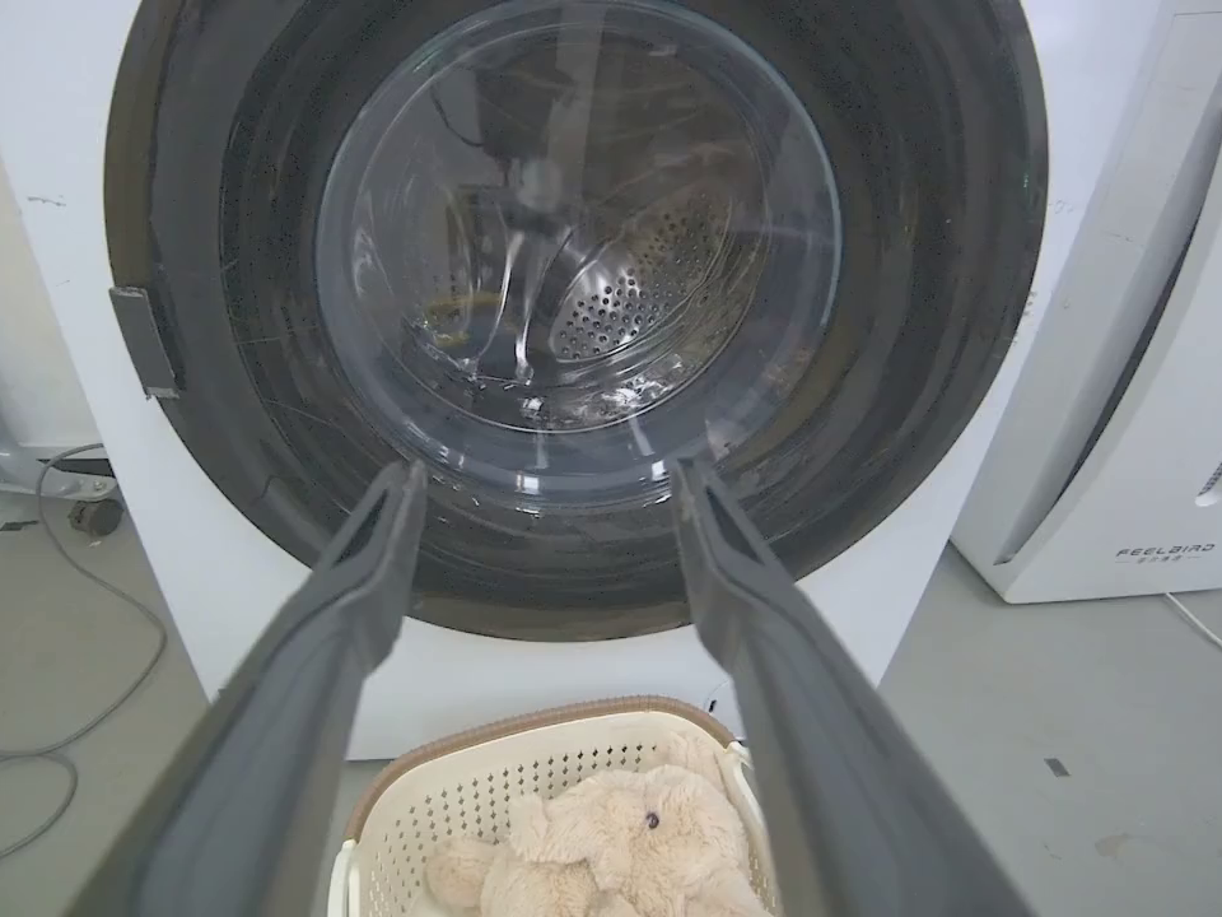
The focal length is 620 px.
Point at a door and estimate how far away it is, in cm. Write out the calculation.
Position in the image: (895, 320)
Endpoints: (145, 320), (1017, 320)
Size in pixels = 1017 - 145 = 872 px
Actual size ~ 47.7 cm
Depth = focal length * actual size / size in pixels = 620 * 47.7 / 872 = 33.9 cm
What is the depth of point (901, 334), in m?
0.361
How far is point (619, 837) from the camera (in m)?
0.414
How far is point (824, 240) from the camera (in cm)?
36.7
